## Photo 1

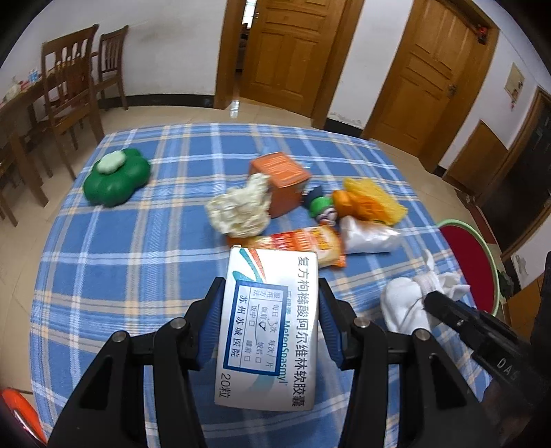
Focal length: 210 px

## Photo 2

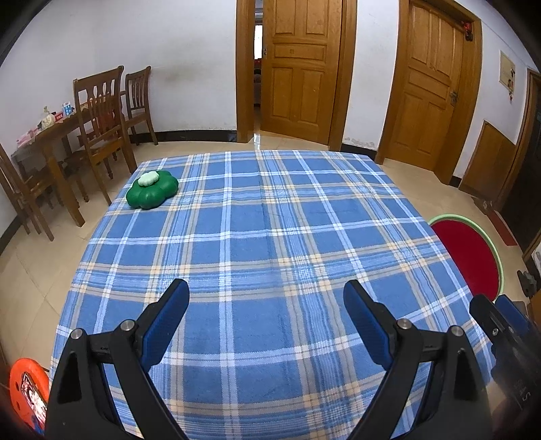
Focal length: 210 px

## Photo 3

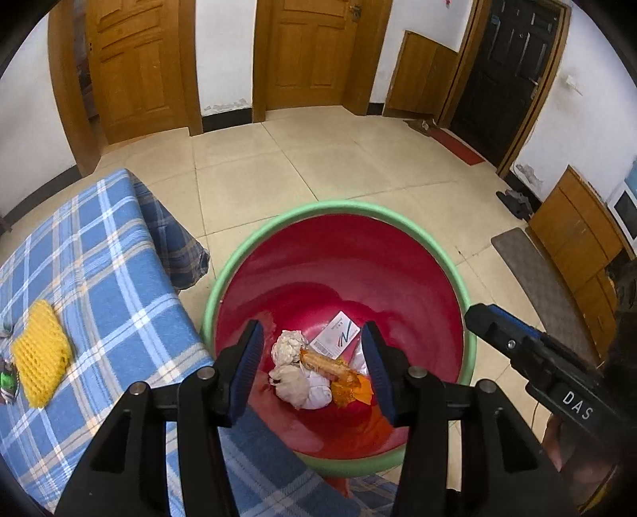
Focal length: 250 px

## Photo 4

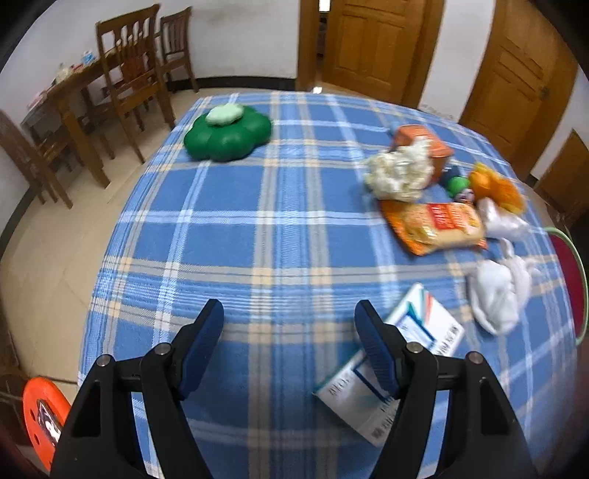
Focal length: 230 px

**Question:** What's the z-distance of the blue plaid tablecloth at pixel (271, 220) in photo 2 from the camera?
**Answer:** roughly 11.2 inches

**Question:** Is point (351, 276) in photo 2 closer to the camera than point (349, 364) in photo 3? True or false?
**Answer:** true

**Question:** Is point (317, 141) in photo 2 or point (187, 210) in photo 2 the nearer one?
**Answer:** point (187, 210) in photo 2

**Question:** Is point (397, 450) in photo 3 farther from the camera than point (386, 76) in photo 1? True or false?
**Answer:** false

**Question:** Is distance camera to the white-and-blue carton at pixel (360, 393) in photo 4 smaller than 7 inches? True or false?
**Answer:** true

